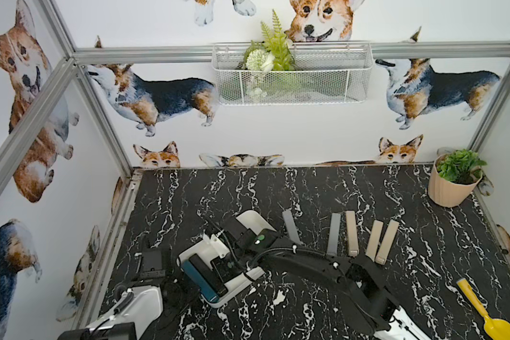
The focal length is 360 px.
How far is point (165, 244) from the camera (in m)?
1.044
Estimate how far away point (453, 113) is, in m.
1.130
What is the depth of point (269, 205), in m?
1.140
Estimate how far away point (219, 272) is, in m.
0.874
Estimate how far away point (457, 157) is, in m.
1.035
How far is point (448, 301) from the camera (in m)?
0.928
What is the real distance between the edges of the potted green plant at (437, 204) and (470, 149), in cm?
18.5
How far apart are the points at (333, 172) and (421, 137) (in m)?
0.315
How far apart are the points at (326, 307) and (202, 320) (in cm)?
31.6
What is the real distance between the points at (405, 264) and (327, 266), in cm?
41.9
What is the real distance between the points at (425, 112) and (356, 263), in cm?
69.4
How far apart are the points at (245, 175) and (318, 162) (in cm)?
26.5
